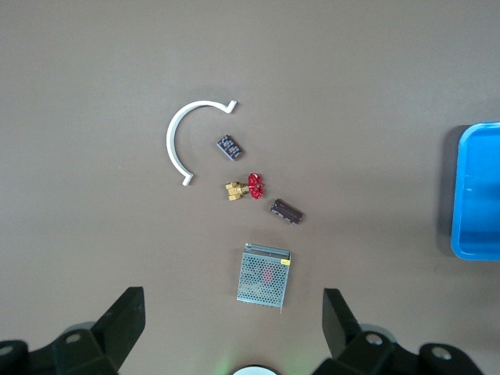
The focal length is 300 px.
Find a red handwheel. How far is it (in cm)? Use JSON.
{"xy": [255, 187], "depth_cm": 59.2}
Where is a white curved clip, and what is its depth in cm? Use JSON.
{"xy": [228, 108], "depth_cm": 59.3}
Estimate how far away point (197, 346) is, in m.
0.717
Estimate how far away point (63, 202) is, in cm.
68.7
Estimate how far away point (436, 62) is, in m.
0.562
